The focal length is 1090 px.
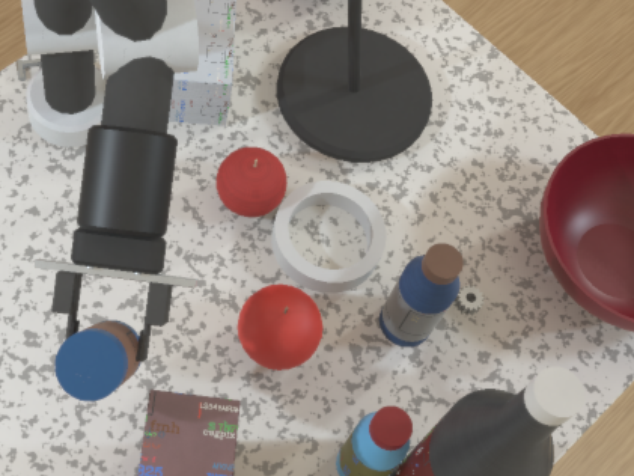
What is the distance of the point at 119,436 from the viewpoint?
894 mm

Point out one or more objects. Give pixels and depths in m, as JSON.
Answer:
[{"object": "bottle", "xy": [479, 461], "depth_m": 0.716}]

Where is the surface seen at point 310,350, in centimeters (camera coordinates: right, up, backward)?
(-0.5, -9.2, -90.4)

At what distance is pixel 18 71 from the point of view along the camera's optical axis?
101.9cm

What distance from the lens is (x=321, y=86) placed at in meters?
1.051

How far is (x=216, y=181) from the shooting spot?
0.978 meters

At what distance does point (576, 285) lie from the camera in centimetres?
93.7

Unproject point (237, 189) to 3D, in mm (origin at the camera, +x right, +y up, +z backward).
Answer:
(-70, 43, -952)

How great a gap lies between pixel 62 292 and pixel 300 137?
0.353m

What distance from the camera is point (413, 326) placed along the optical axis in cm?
92.4

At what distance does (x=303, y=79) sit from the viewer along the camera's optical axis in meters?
1.051

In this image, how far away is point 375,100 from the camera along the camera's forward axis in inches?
41.49
